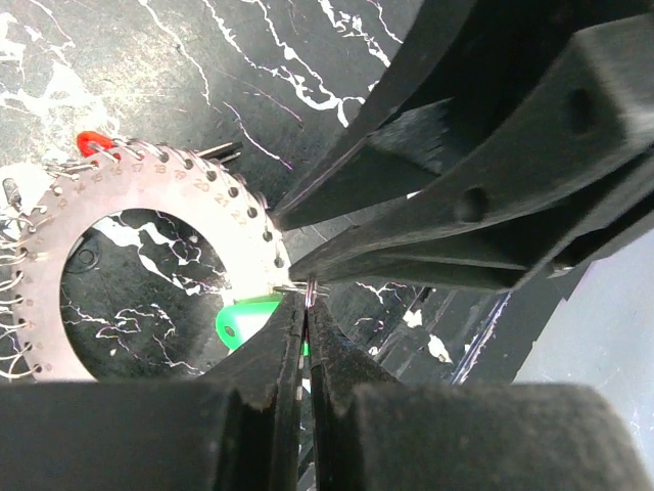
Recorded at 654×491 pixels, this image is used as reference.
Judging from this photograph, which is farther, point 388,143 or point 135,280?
point 135,280

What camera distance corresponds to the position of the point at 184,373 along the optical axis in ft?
0.80

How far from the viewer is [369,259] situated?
14.3 cm

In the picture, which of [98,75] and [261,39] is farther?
[261,39]

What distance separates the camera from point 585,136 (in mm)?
79

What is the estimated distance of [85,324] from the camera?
0.716ft

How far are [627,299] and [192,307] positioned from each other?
16.61 inches

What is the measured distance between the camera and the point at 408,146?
14.7 centimetres

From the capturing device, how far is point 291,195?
0.532 ft

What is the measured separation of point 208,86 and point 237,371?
0.20 m

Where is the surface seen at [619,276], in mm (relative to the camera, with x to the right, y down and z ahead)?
(283, 30, 433)

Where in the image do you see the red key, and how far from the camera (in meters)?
(91, 137), 0.208 meters

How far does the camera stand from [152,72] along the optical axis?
0.23 metres

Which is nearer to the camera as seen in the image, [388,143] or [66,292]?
[388,143]

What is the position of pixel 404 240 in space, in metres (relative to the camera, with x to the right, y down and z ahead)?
(0.021, -0.001, 0.125)

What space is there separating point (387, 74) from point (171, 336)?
0.18m

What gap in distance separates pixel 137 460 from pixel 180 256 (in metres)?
0.22

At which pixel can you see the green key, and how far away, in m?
[245,320], 0.173 m

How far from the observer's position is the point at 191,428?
31mm
